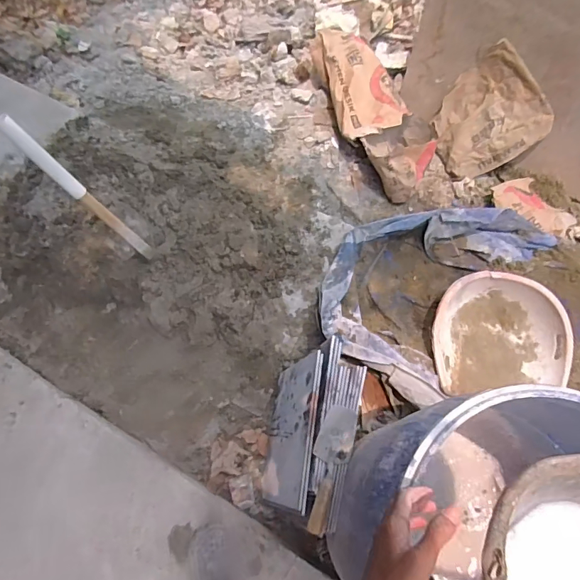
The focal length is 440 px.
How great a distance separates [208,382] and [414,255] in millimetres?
853

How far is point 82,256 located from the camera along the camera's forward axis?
1546 millimetres

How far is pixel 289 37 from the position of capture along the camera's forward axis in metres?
1.917

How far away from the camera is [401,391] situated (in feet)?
4.317

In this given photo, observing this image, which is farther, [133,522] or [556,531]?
[133,522]

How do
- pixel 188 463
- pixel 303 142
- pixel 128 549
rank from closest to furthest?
pixel 128 549, pixel 188 463, pixel 303 142

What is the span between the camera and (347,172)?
5.745 feet

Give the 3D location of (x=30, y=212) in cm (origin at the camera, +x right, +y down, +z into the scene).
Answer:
(-91.5, -27.2, 156.4)

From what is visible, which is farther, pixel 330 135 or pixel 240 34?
pixel 240 34

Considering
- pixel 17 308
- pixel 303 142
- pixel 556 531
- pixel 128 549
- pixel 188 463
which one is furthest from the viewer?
pixel 303 142

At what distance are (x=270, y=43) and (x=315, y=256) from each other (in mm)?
1029

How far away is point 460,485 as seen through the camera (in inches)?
44.97

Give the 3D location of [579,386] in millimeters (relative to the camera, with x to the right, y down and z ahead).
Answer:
(928, 309, 1419)

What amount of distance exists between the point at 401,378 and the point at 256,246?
0.671 meters

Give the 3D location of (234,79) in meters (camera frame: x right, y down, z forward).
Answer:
(-0.244, -0.919, 1.937)

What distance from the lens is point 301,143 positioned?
5.953 feet

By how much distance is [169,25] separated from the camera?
2.120 meters

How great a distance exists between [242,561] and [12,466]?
2.459 feet

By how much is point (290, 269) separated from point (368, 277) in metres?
0.285

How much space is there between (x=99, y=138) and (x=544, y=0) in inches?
66.03

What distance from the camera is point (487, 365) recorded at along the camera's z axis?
4.754ft

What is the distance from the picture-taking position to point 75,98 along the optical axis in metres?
1.914
